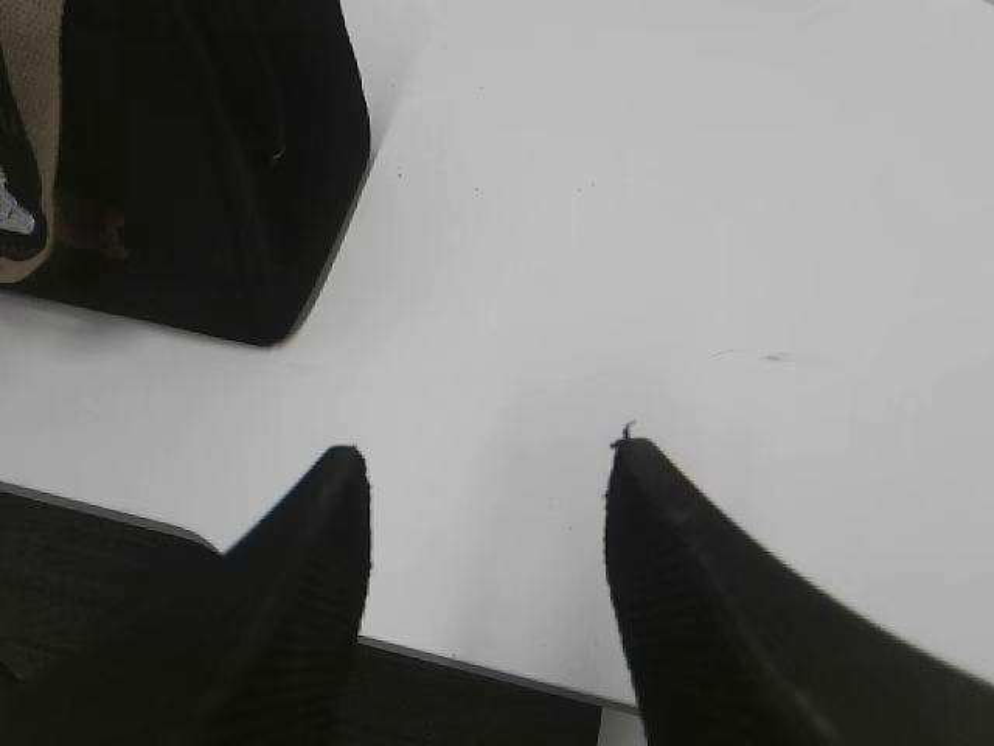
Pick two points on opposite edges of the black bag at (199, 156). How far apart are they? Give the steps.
Actual size ≈ 15.1 cm
Endpoints: (62, 133), (359, 183)
Size in pixels = √((359 − 62)² + (183 − 133)²) = 301 px
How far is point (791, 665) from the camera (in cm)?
6.5
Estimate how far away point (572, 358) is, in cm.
38.7
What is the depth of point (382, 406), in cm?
37.0
